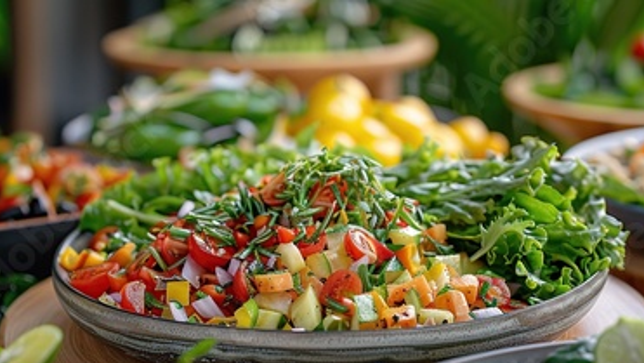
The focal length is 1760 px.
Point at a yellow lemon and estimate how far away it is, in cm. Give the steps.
Location: (341, 89)
Endpoints: (309, 89), (370, 92)
Size in the image = √((370 - 309)² + (92 - 89)²) = 61 px
Physical size ≈ 5.4 cm
Depth = focal length · physical size / size in the image = 1760 · 5.4 / 61 = 155.8 cm
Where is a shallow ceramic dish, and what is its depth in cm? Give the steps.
Location: (320, 346)
Endpoints: (65, 310), (565, 330)
Size in the image = √((565 - 65)² + (330 - 310)²) = 500 px
Physical size ≈ 24.9 cm
Depth = focal length · physical size / size in the image = 1760 · 24.9 / 500 = 87.6 cm
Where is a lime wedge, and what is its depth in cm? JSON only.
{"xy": [643, 360], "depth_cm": 78.1}
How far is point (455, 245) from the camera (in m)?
0.989
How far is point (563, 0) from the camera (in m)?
2.033
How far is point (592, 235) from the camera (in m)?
0.970
